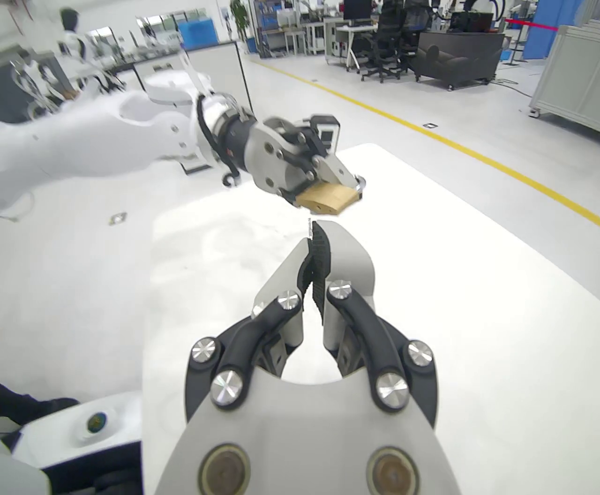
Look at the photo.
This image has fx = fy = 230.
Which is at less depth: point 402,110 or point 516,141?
Point 516,141

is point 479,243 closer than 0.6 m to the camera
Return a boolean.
True

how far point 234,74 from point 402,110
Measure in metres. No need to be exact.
2.0 m

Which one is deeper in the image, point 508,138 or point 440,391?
Point 508,138

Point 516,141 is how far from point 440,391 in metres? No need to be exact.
2.5 m

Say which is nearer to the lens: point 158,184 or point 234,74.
Point 234,74

